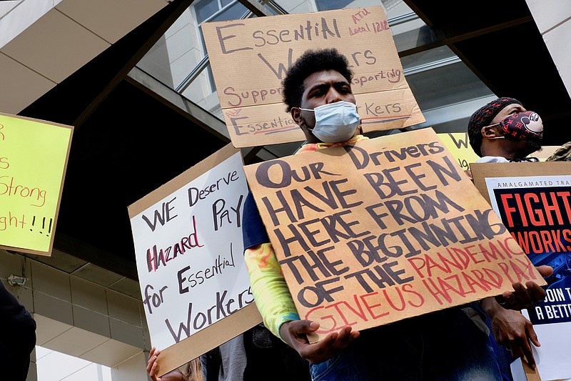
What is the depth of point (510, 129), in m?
3.004
